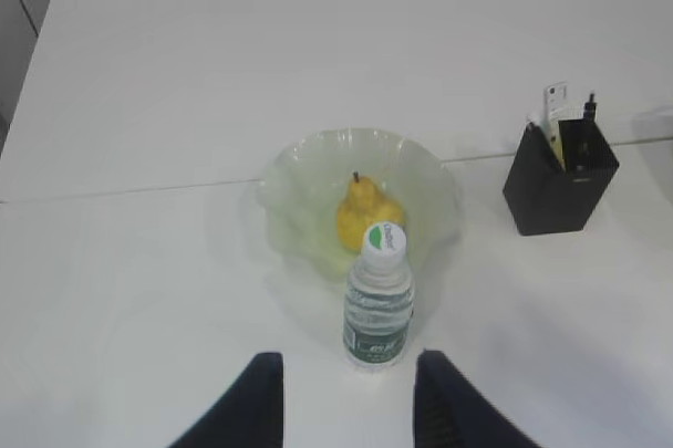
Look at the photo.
Compute the lateral displacement of the bottle @ (380, 281) from the center of the fingertips.
2.7 centimeters right
If the gripper moves 46 centimeters in the direction it points, is it still short of the bottle @ (380, 281), or not? Reply YES or NO.
NO
